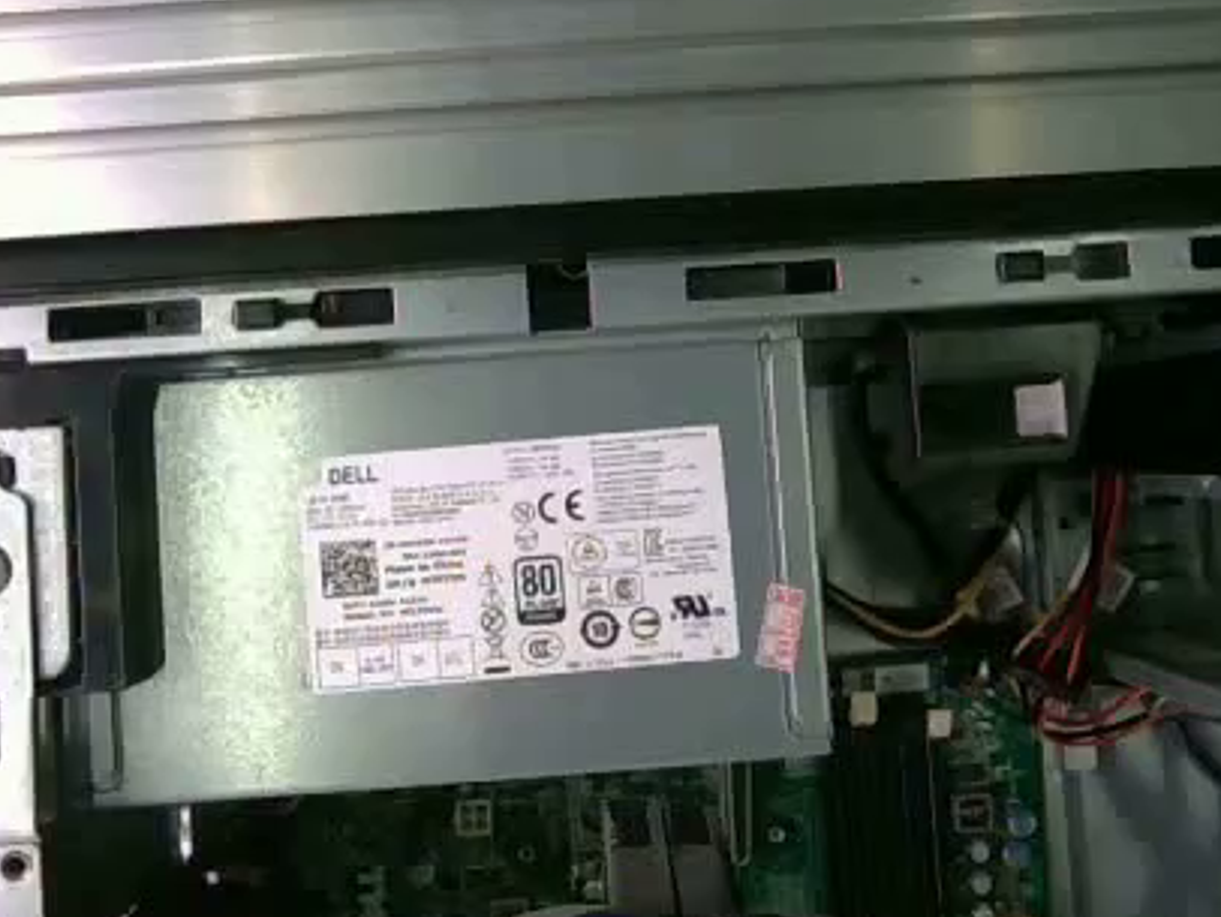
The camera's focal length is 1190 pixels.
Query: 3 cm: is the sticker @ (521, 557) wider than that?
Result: yes
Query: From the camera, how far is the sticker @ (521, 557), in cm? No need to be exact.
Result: 22 cm
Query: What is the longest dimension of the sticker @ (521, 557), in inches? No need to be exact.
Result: 3 in
